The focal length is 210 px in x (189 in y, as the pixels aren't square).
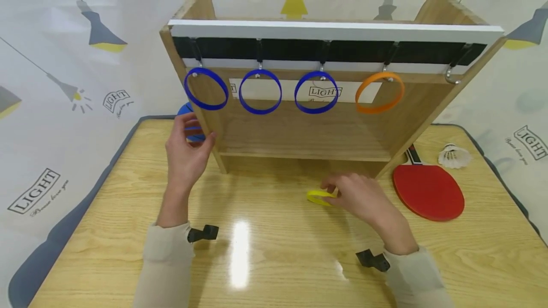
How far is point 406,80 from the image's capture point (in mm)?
288

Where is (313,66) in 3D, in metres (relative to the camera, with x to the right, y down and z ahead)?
(0.053, -0.130, 0.284)

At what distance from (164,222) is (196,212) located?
0.156 metres

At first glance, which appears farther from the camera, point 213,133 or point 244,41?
point 213,133

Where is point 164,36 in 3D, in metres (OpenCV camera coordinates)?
(-0.130, -0.157, 0.258)

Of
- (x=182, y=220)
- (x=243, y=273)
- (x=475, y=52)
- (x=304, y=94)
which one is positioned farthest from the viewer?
(x=304, y=94)

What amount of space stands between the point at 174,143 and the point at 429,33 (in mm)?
378

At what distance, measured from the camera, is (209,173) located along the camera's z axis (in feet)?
1.811

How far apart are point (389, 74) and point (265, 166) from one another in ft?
1.212

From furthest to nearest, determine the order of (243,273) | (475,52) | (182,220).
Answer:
(243,273) → (182,220) → (475,52)

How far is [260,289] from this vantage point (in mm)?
397

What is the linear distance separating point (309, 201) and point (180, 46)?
41.3 cm

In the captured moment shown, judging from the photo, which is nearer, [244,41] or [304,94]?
[244,41]

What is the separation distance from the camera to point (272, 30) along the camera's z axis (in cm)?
24.4

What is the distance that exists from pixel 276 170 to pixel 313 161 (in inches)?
3.94

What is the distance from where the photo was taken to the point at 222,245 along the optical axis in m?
0.444

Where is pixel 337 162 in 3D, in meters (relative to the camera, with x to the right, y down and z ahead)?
(0.170, 0.024, 0.568)

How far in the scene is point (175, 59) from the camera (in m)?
0.281

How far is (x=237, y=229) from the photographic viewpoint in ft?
1.513

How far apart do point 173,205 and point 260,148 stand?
0.699ft

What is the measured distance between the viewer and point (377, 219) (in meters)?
0.327

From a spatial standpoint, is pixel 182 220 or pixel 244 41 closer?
pixel 244 41

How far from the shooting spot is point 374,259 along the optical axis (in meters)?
0.343
